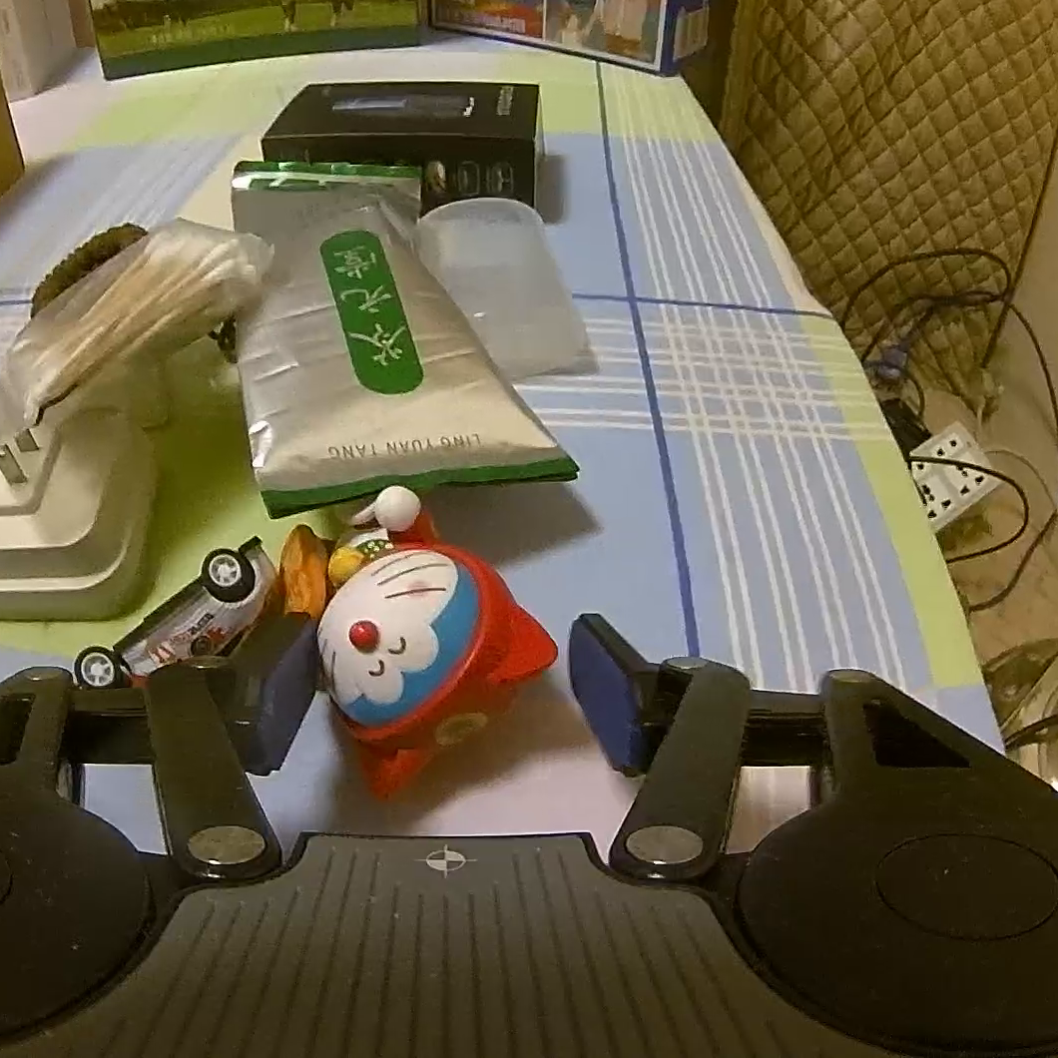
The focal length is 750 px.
As a shutter curtain closes across the frame starting from the left, which is hidden last, the car or the Doraemon toy?

The Doraemon toy

In the camera image, which way should you move to go from the car toward the Doraemon toy, left or right?

Right

